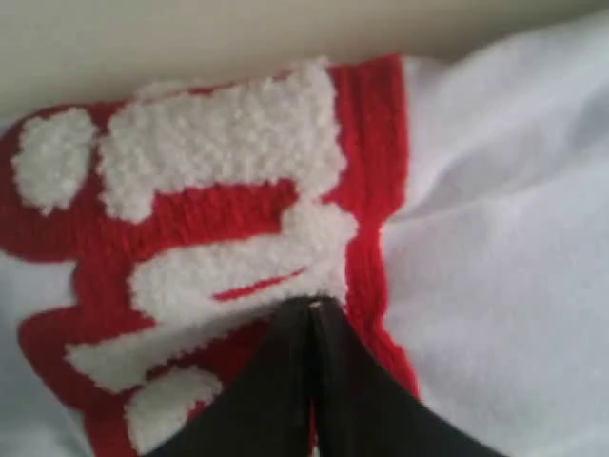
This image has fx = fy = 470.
Question: Report the depth value at the fuzzy red-and-white lettering near (219, 172).
Answer: ~10.2 cm

Question: Report the depth value at the spot at pixel (540, 203).
Answer: ~11.6 cm

Question: Report the depth value at the spot at pixel (501, 188).
Answer: ~11.4 cm

Question: Report the depth value at the spot at pixel (235, 123).
Answer: ~10.2 cm

Question: Report the depth value at the spot at pixel (287, 317).
Answer: ~10.3 cm

Question: Report the depth value at the spot at pixel (341, 228).
Answer: ~10.8 cm

Question: What is the distance between the spot at pixel (501, 188) and the fuzzy red-and-white lettering near (219, 172), measured point to point?
Answer: ~6.7 cm

Question: From the camera, how far is the spot at pixel (108, 286)?
Answer: ~10.6 cm

